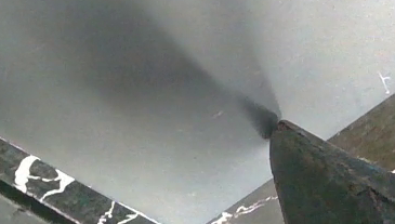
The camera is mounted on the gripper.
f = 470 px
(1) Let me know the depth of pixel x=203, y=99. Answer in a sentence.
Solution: In this image, the depth of pixel x=203, y=99 is roughly 14.1 centimeters.
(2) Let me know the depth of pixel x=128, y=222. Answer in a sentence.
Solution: In this image, the depth of pixel x=128, y=222 is roughly 24.3 centimeters.
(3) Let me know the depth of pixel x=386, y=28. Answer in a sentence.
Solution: In this image, the depth of pixel x=386, y=28 is roughly 13.7 centimeters.
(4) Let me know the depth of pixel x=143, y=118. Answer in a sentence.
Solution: In this image, the depth of pixel x=143, y=118 is roughly 14.1 centimeters.
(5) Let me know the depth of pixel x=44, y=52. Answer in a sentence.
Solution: In this image, the depth of pixel x=44, y=52 is roughly 12.1 centimeters.
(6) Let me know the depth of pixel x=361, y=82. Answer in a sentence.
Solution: In this image, the depth of pixel x=361, y=82 is roughly 14.9 centimeters.
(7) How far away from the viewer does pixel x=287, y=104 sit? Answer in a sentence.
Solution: The estimated depth of pixel x=287, y=104 from the camera is 14.9 centimeters.
